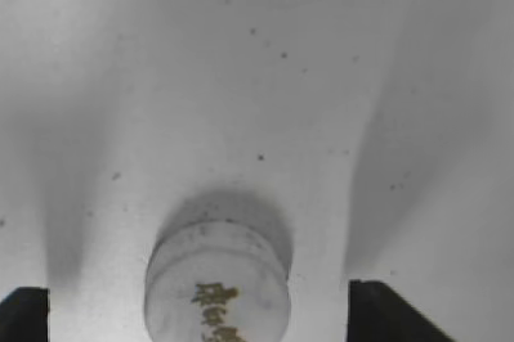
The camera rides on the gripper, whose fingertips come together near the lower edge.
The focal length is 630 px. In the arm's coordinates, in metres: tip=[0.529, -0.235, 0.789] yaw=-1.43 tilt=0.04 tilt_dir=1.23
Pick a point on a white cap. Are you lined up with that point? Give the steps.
White cap: at (218, 301)
Where the gripper would land: (201, 330)
Error right in the picture ≈ 0.003 m
Error up in the picture ≈ 0.007 m
Picture right, in the arm's axes = (cos(yaw), sin(yaw)) = (cos(-1.43), sin(-1.43)) = (0.140, -0.990)
Picture up, in the arm's axes = (-sin(yaw), cos(yaw)) = (0.990, 0.140)
Move = error right · picture right + error up · picture up = 0.003 · (0.140, -0.990) + 0.007 · (0.990, 0.140) = (0.007, -0.002) m
Goal = tip + move = (0.529, -0.235) + (0.007, -0.002) = (0.536, -0.237) m
Distance to move = √(0.007² + (-0.002)²) = 0.007 m
Lined up (within 0.02 m)? 0.007 < 0.02, so yes
